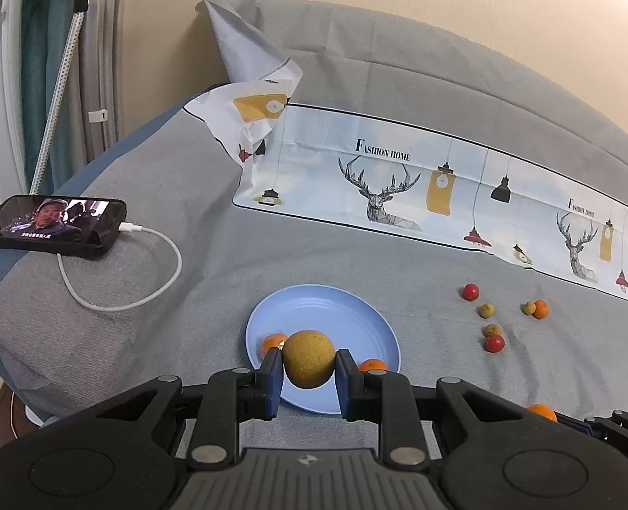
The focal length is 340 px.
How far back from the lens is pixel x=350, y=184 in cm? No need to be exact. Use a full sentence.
From the viewpoint of this photo, pixel x=350, y=184 is 75 cm away.

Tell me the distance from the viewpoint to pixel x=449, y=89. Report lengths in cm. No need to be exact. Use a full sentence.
Pixel x=449, y=89 has a depth from the camera of 65 cm.

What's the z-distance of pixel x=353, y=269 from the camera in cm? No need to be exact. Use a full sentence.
The range from the camera to pixel x=353, y=269 is 56 cm.

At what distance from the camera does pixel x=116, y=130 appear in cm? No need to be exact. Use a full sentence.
The distance between the camera and pixel x=116, y=130 comes out to 88 cm.

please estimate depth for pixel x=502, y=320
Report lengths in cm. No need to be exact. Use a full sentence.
Pixel x=502, y=320 lies at roughly 53 cm from the camera.

